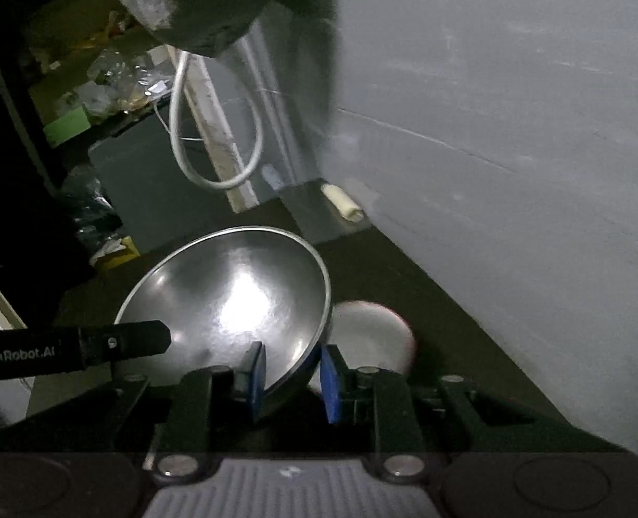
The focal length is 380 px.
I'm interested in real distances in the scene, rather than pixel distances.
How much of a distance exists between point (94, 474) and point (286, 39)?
509mm

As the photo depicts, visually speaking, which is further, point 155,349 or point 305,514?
point 155,349

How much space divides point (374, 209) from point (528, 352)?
0.247 meters

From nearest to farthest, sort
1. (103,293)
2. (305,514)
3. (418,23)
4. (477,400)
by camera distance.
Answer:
(305,514)
(477,400)
(418,23)
(103,293)

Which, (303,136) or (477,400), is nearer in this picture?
(477,400)

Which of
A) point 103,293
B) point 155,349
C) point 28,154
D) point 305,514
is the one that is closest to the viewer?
point 305,514

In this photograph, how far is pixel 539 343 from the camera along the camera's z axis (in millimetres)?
223

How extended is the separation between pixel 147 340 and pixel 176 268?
51mm

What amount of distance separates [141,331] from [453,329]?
0.765 feet

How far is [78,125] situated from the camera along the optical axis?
1.541 meters

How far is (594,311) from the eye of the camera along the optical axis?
6.46 inches

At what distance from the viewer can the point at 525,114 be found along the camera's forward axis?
16.2 cm

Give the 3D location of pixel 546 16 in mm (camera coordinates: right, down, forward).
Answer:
(99, -100, 117)

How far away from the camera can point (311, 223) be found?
48.8cm

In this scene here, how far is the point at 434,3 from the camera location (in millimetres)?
179

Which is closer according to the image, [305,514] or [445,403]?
[305,514]

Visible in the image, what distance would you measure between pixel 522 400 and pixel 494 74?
0.205 meters

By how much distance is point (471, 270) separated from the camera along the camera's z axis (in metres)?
0.282

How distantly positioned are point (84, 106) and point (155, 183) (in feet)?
3.165

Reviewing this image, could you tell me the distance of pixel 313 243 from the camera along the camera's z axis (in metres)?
0.454

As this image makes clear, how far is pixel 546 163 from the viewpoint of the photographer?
164 mm

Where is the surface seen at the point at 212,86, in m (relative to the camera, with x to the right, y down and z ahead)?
(-0.207, -0.343, 0.689)

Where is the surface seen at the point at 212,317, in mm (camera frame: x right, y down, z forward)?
(-59, 33, 208)
